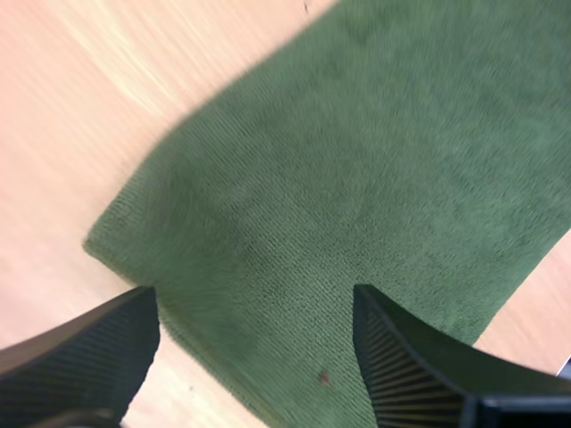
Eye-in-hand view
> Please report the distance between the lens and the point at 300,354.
Around 17.7 cm.
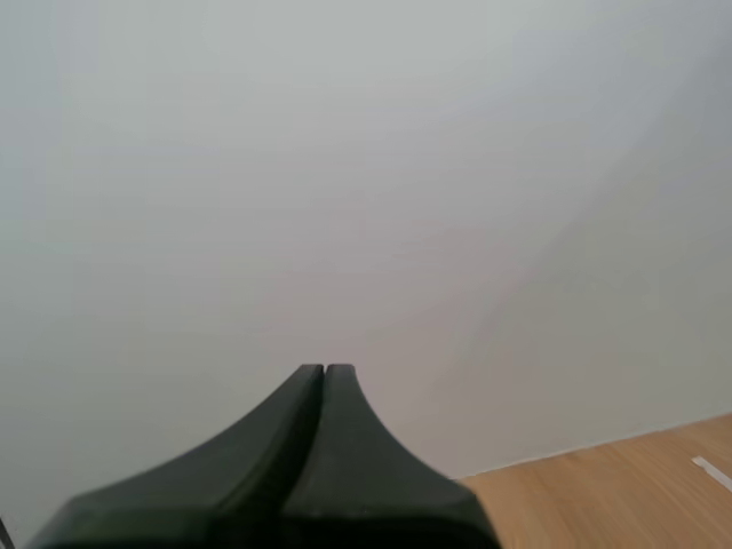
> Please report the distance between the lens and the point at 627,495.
Around 40.7 cm.
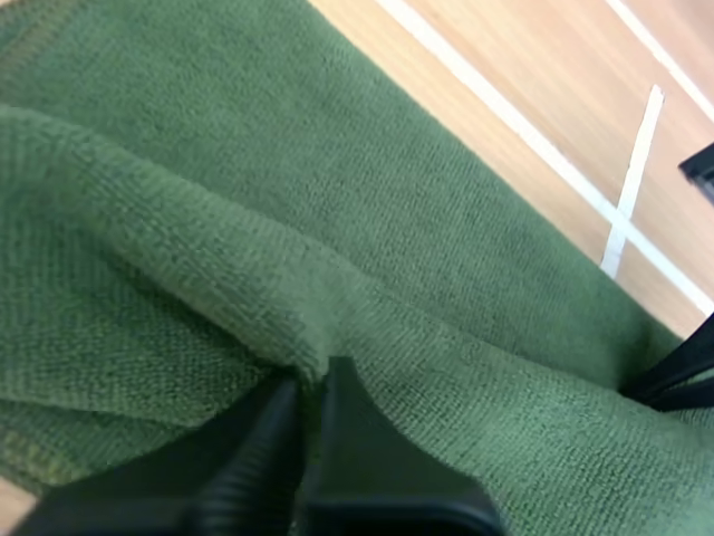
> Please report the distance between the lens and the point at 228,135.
Around 13.7 cm.
